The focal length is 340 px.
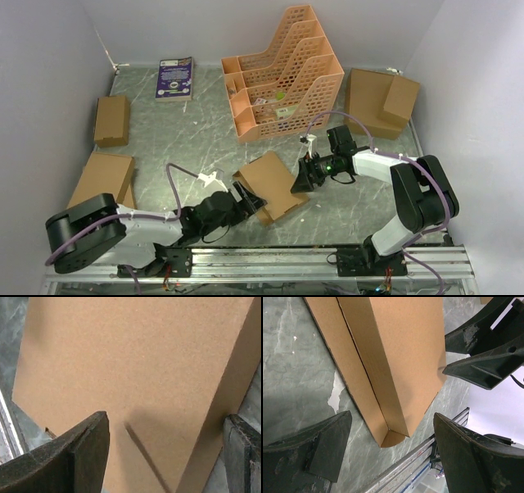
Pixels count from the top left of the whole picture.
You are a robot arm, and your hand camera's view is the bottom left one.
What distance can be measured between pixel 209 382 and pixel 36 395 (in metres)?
0.12

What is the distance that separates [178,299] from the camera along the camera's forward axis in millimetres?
130

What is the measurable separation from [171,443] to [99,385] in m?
0.05

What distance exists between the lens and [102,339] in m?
0.16

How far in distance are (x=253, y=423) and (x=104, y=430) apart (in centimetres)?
6.6

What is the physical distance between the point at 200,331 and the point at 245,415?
5.0 cm

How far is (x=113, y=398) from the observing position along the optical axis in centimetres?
16.3

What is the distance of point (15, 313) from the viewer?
282mm

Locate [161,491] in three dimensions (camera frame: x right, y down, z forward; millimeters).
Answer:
(14, 42, 150)

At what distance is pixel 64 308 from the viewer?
18.0 cm

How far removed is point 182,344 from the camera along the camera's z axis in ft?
0.43

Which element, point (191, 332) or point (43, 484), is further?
point (191, 332)

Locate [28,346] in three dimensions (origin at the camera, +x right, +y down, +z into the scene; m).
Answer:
(-0.060, -0.029, 0.210)

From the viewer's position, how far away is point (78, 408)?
0.18 m

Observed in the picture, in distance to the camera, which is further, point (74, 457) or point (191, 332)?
point (191, 332)

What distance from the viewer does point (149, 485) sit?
0.15 meters

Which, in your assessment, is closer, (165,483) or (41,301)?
(165,483)
